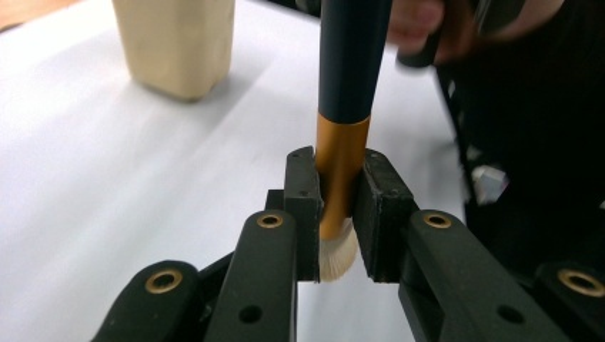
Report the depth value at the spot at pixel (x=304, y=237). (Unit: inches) 3.1
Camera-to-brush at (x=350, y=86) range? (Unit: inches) 2.9
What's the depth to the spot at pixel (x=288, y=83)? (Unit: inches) 14.3
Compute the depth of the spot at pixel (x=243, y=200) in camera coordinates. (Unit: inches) 9.9
